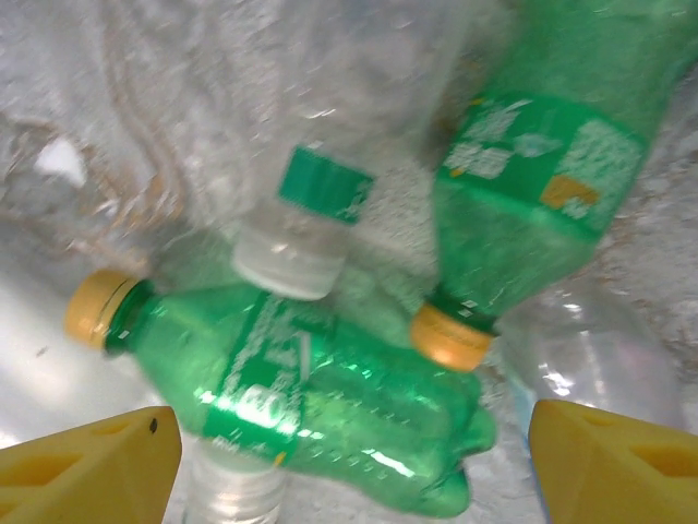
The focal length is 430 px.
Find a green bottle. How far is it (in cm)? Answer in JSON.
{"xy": [260, 371], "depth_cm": 13.8}
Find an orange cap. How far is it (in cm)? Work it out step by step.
Pixel: (456, 346)
Edges: (412, 323), (482, 358)
Size in pixels = sqrt((482 - 412)^2 + (358 - 323)^2) = 78 px
True size: about 2.8 cm
Depth = focal length * true size / size in pixels = 430 * 2.8 / 78 = 15.4 cm
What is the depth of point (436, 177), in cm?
15.3
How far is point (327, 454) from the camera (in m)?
0.14
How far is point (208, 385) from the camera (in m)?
0.14
